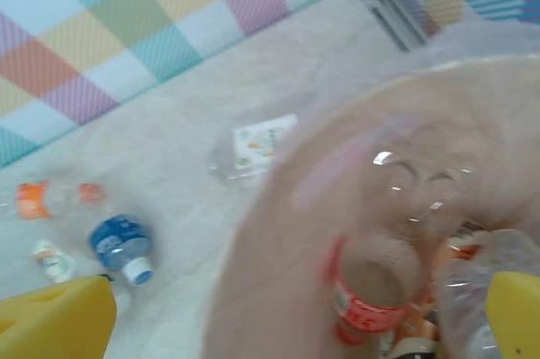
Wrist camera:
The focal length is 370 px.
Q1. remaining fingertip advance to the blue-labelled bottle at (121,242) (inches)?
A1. Close to 12.1 in.

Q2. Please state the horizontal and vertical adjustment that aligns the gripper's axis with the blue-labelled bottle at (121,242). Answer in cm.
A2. You'd move 22.3 cm left and 24.0 cm down.

